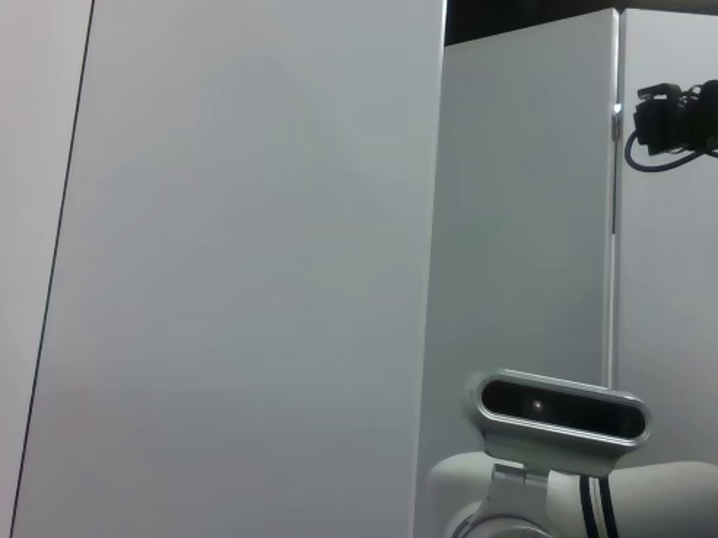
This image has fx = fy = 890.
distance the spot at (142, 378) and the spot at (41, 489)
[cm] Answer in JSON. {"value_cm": 14.2}
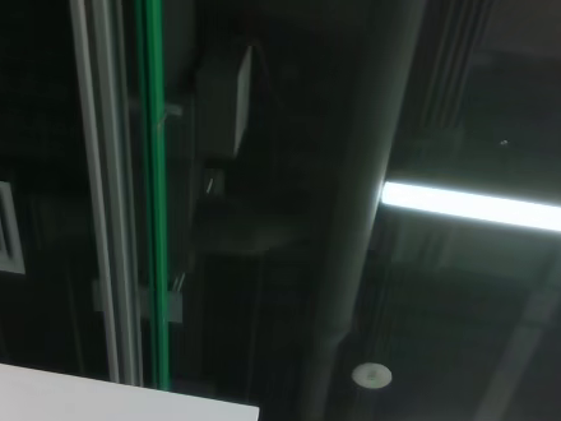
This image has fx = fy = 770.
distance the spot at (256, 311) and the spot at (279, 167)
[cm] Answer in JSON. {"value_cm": 89.1}
